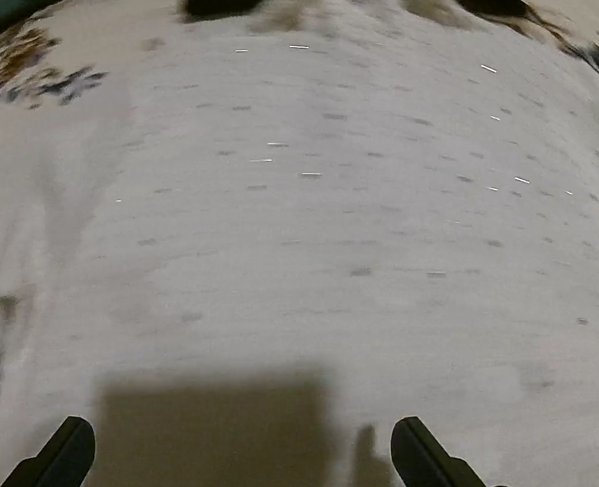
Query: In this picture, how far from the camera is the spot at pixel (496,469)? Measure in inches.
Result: 4.3 in
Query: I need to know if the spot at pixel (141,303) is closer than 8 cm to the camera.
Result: no
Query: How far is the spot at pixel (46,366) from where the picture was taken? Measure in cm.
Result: 15.4 cm
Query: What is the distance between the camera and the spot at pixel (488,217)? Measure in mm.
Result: 157 mm
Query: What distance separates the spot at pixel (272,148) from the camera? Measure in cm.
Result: 19.2 cm
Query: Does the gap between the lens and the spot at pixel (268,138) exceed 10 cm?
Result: yes
